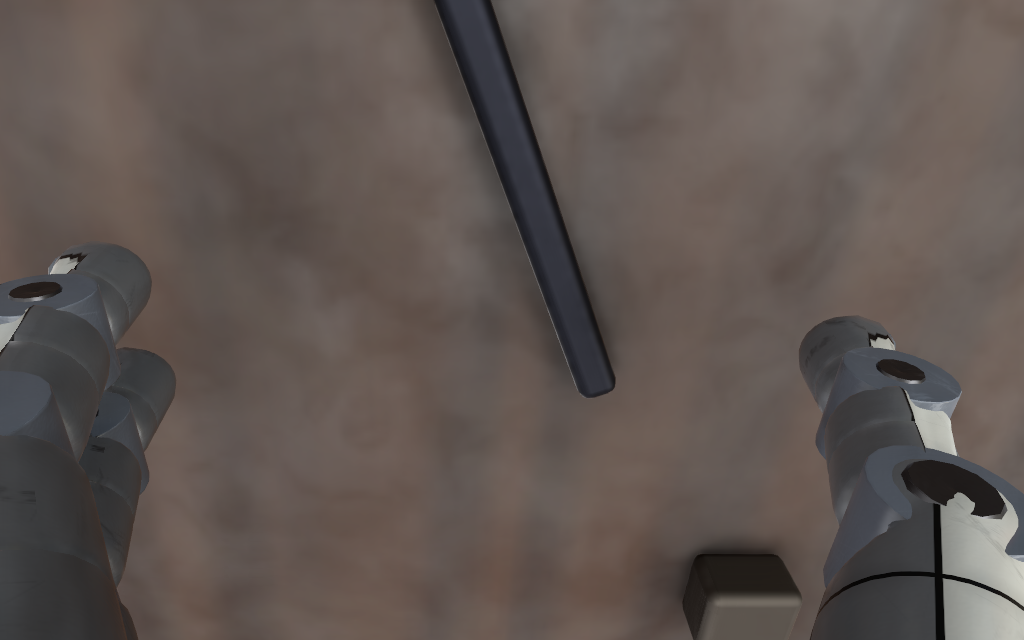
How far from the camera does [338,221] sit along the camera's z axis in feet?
0.537

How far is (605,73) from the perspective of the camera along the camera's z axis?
0.492 ft

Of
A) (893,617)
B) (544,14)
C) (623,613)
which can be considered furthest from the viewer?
(623,613)

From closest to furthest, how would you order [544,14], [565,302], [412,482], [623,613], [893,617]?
[893,617] → [544,14] → [565,302] → [412,482] → [623,613]

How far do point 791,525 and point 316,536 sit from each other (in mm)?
170

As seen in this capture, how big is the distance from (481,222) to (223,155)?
6.7 centimetres

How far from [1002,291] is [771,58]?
0.105 m

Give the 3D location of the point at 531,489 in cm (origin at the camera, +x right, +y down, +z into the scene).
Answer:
(0.7, 5.8, 20.9)

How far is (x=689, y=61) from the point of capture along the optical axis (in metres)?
0.149

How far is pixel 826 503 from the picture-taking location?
0.218 metres

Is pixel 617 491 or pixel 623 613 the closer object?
pixel 617 491

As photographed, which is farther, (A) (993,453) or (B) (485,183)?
(A) (993,453)

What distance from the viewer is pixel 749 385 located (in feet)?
0.635

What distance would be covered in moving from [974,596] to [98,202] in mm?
191

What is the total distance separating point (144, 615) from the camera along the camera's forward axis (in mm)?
229

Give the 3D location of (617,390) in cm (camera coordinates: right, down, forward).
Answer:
(3.3, 2.2, 19.2)

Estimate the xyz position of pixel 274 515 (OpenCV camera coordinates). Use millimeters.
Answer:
(-81, 67, 209)

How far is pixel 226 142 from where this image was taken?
15.3 cm

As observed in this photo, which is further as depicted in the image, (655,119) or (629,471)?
(629,471)

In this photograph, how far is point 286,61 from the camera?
0.477 ft

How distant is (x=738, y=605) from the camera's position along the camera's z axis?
208 mm

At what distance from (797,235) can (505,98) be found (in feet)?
0.299

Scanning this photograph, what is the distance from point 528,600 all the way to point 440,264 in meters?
0.141
